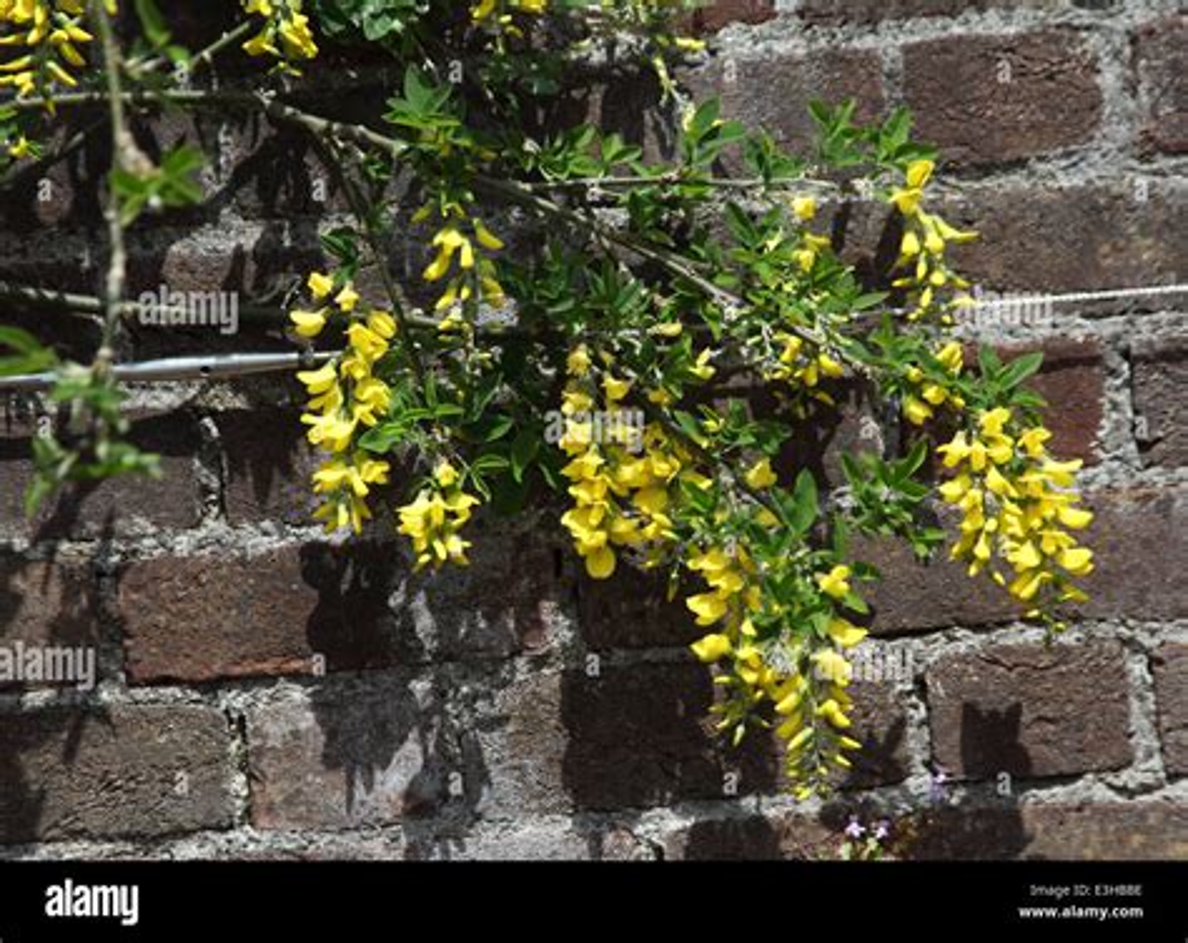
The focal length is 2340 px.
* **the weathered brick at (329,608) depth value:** 120 centimetres.
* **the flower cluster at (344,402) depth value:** 114 centimetres.
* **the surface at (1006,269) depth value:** 118 centimetres.
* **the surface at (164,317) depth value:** 118 centimetres.
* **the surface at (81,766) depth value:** 121 centimetres.
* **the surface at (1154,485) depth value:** 118 centimetres.
